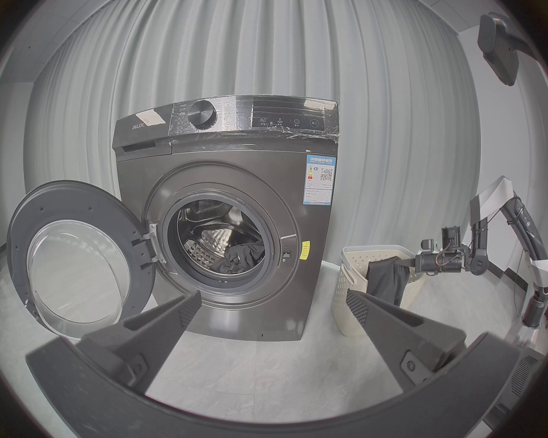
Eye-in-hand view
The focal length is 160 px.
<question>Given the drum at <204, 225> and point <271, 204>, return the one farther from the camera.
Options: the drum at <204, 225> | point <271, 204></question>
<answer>the drum at <204, 225></answer>
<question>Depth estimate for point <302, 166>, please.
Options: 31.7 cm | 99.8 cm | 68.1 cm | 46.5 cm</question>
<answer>31.7 cm</answer>
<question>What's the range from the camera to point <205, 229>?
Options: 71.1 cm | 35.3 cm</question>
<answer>71.1 cm</answer>
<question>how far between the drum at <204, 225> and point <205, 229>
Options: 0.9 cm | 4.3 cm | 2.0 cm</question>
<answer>2.0 cm</answer>
